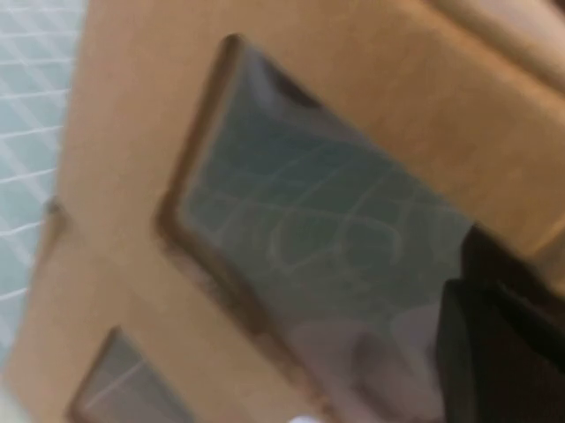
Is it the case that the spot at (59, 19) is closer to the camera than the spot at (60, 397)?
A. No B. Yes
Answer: A. No
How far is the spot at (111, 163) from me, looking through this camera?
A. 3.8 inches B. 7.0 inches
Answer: B. 7.0 inches
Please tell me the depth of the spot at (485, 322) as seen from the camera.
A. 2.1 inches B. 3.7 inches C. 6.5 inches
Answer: B. 3.7 inches
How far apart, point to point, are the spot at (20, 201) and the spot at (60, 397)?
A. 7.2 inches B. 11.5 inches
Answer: A. 7.2 inches
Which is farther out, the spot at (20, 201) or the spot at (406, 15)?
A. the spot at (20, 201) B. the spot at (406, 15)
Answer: A. the spot at (20, 201)
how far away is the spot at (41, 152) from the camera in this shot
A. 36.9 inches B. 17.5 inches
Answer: B. 17.5 inches
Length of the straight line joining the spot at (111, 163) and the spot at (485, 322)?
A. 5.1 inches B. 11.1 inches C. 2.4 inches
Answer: A. 5.1 inches
